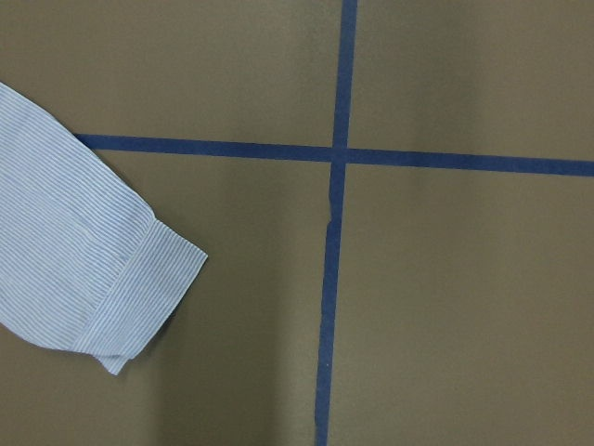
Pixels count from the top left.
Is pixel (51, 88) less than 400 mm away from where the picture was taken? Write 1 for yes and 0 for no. 1
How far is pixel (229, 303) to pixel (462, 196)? 172 mm
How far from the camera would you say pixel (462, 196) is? 281 mm
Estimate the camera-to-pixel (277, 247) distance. 291 mm
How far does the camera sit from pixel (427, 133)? 281 mm
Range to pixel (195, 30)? 288 mm
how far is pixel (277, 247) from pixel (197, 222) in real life 58 mm
